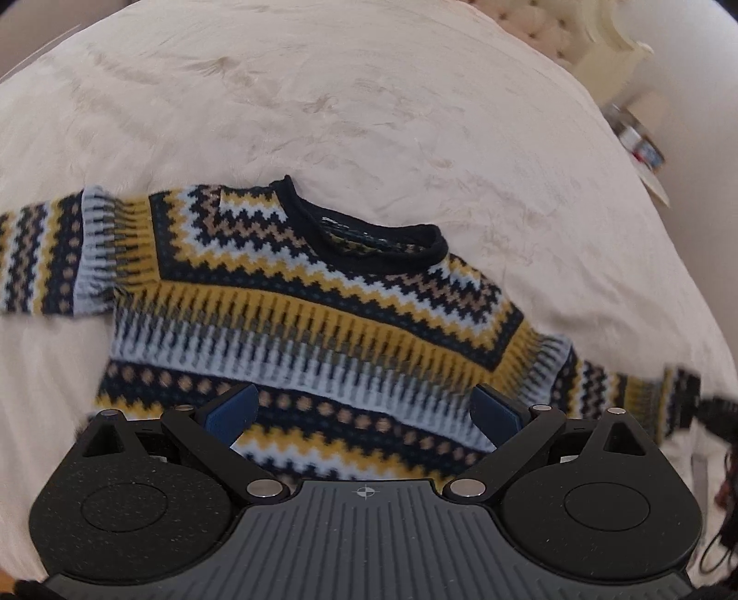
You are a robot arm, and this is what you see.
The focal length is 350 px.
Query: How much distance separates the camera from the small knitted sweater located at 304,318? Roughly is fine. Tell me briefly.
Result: Close to 30 cm.
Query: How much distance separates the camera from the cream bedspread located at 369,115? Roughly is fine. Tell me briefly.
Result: Close to 45 cm.
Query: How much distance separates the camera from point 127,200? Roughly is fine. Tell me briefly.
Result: Close to 27 cm.
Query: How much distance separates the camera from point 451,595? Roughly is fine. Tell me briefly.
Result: Close to 4 cm.
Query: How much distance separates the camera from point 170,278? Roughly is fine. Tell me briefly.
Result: Close to 27 cm.
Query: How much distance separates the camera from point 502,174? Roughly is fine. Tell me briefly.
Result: Close to 50 cm.
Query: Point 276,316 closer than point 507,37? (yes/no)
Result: yes
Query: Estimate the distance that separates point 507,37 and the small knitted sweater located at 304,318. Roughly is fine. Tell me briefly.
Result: Just about 136 cm.
